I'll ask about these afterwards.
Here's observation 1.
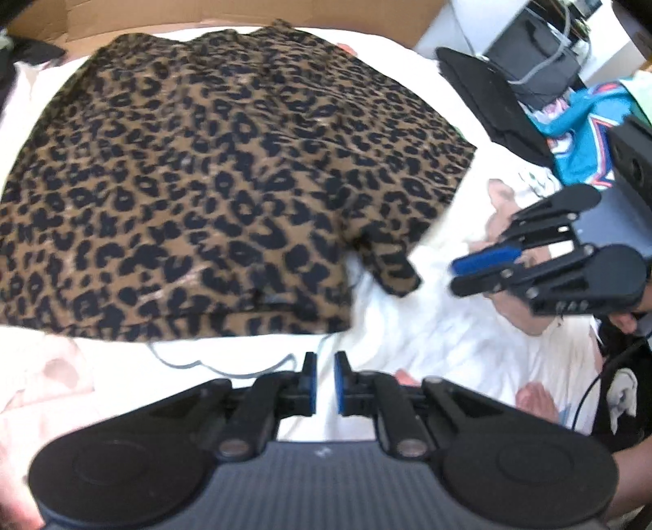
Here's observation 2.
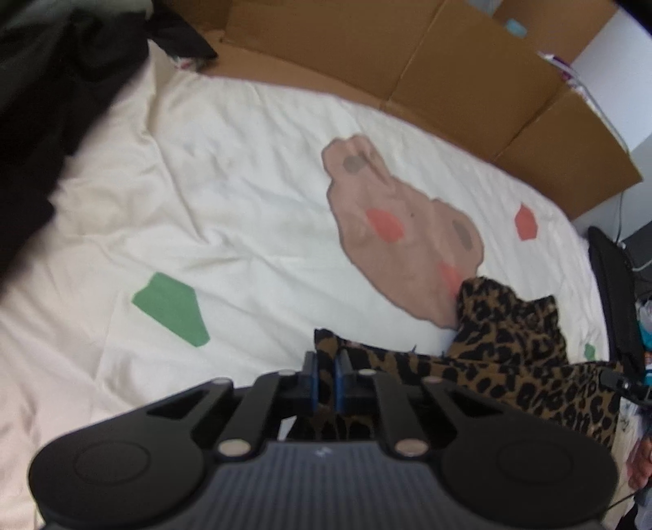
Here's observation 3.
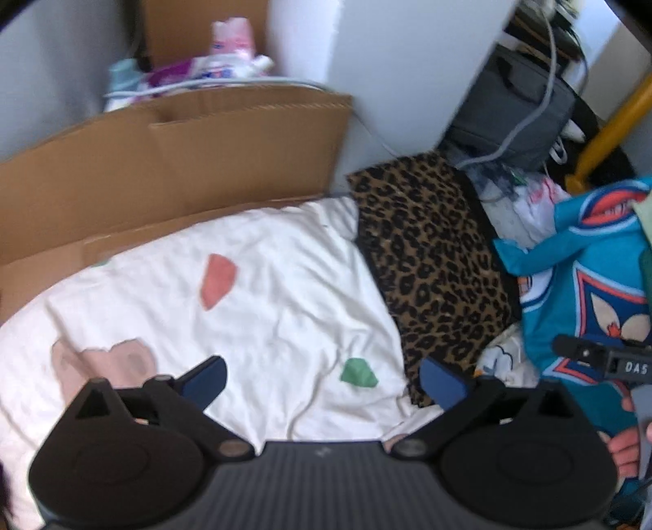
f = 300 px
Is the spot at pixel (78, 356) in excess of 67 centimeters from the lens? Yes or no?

no

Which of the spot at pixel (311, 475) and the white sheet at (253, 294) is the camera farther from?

the white sheet at (253, 294)

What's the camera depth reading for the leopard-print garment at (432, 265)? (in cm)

36.9 centimeters

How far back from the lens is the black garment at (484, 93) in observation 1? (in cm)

44.5 centimeters

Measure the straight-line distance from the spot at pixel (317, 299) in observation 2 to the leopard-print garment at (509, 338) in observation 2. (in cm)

15.0 centimeters

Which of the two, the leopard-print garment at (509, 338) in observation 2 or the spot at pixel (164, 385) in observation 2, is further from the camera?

the leopard-print garment at (509, 338) in observation 2

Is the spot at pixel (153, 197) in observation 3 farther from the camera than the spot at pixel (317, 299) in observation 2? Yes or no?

yes

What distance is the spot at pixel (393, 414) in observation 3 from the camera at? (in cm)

36.0 centimeters

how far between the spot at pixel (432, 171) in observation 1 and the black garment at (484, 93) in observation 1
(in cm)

33.5 centimeters

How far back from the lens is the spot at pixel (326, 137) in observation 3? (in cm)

34.6 centimeters

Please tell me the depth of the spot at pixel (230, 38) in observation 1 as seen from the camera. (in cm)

28.7 centimeters

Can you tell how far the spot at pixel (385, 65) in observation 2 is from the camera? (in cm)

35.1 centimeters

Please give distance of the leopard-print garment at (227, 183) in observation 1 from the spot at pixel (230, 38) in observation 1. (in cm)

25.7 centimeters

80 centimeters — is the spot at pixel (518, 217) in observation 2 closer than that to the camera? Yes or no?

yes

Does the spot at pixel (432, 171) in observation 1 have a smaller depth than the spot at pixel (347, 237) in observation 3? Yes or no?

yes

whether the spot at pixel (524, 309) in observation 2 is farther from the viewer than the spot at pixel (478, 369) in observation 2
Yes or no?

yes

